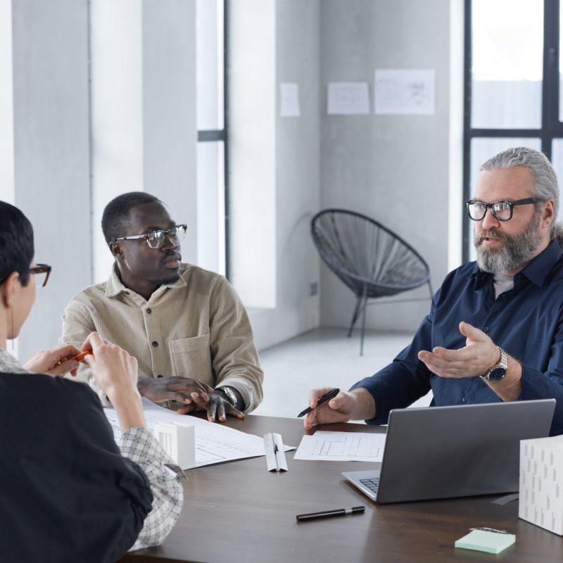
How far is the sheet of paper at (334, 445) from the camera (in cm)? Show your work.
Opposite edges: (298, 445), (384, 448)
True size parallel to the image plane ≈ 19.4 cm
Size in pixels = sqrt((384 - 298)^2 + (448 - 445)^2) = 86 px
Focal length ≈ 970 px
Depth = focal length * true size / size in pixels = 970 * 19.4 / 86 = 218.8 cm
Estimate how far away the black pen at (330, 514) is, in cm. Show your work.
Opposite edges: (295, 519), (365, 509)
True size parallel to the image plane ≈ 12.7 cm
Size in pixels = sqrt((365 - 295)^2 + (519 - 509)^2) = 71 px
Depth = focal length * true size / size in pixels = 970 * 12.7 / 71 = 173.5 cm
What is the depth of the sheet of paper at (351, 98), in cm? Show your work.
Opposite edges: (327, 98), (369, 98)
True size parallel to the image plane ≈ 31.8 cm
Size in pixels = 369 - 327 = 42 px
Depth = focal length * true size / size in pixels = 970 * 31.8 / 42 = 734.4 cm
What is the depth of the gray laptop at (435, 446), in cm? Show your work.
Opposite edges: (343, 474), (554, 402)
True size parallel to the image plane ≈ 41.2 cm
Size in pixels = sqrt((554 - 343)^2 + (474 - 402)^2) = 223 px
Depth = focal length * true size / size in pixels = 970 * 41.2 / 223 = 179.2 cm
